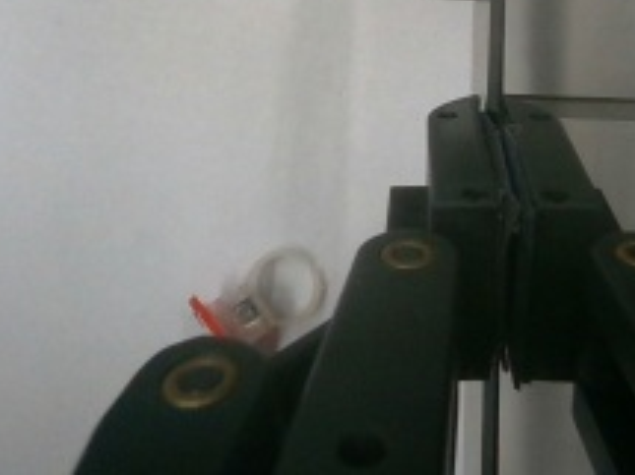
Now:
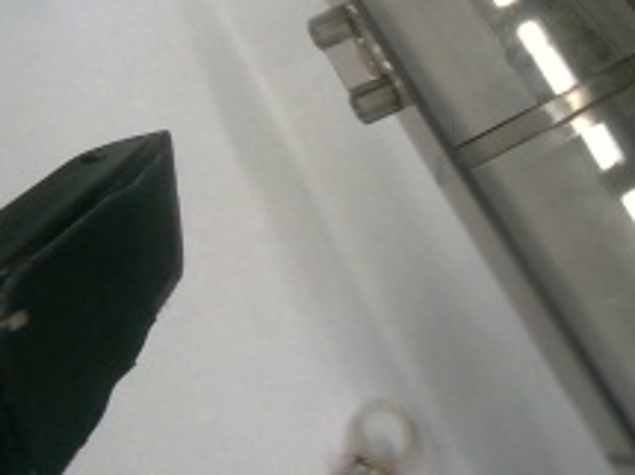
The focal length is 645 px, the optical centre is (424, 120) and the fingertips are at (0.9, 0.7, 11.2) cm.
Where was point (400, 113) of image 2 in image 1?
[472, 3]
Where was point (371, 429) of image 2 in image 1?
[283, 274]
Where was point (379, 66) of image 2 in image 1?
out of view
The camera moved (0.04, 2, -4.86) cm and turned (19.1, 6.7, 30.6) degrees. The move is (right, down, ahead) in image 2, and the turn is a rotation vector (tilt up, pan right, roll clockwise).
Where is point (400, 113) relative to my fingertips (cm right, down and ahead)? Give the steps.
Same point in image 1: (472, 3)
Lens distortion: small
With the camera's turn undone = (472, 3) rotated by (-19.1, -6.7, -30.6) degrees = (390, 222)
Shift in y = 222 - 113 = 109 px
Pixels from centre = 222 - 120 = 102 px
Depth = (focal length * move down - pixels from centre * move ahead) / shift = (645 * 2 - 102 * (-4.86)) / 109 = (1290 - (-495.72)) / 109 = 1785.72 / 109 = 16.4 cm
Right of the camera = (x - centre x) * depth / focal length = (400 - 424) * 16.4 / 645 = -0.6 cm
Down from the camera = (y - centre y) * depth / focal length = (113 - 120) * 16.4 / 645 = -0.2 cm
From the fingertips = (right, down, depth) - fingertips = (-0.6, -0.2, 16.4) - (0.9, 0.7, 11.2) = (-1.5, -0.9, 5.2) cm
Between the fingers? no
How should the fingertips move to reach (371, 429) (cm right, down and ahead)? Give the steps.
Same point in image 1: (283, 274)
Lens distortion: small
With the camera's turn undone = (283, 274) rotated by (-19.1, -6.7, -30.6) degrees = (357, 617)
Shift in y = 617 - 429 = 188 px
Pixels from centre = 617 - 120 = 497 px
Depth = (focal length * move down - pixels from centre * move ahead) / shift = (645 * 2 - 497 * (-4.86)) / 188 = (1290 - (-2415.42)) / 188 = 3705.42 / 188 = 19.7 cm
Right of the camera = (x - centre x) * depth / focal length = (371 - 424) * 19.7 / 645 = -1.6 cm
Down from the camera = (y - centre y) * depth / focal length = (429 - 120) * 19.7 / 645 = 9.4 cm
From the fingertips = (right, down, depth) - fingertips = (-1.6, 9.4, 19.7) - (0.9, 0.7, 11.2) = (-2.5, 8.7, 8.5) cm
Between the fingers? no
